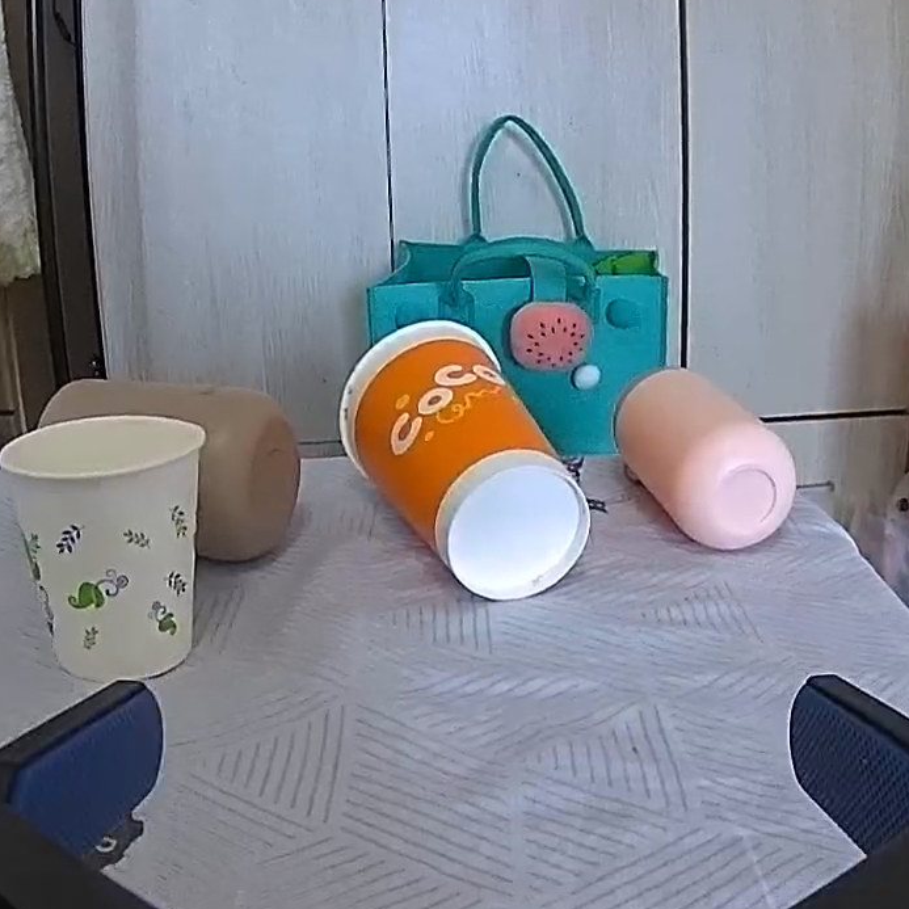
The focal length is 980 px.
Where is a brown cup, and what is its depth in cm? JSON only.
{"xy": [232, 466], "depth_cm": 38.3}
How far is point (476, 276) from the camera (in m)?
0.994
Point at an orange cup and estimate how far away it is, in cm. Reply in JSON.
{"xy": [468, 466], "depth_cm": 36.6}
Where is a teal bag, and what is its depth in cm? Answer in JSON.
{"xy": [521, 328], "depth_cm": 92.0}
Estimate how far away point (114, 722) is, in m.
0.109
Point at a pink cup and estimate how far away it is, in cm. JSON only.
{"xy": [711, 472], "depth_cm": 40.3}
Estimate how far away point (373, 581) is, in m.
0.392
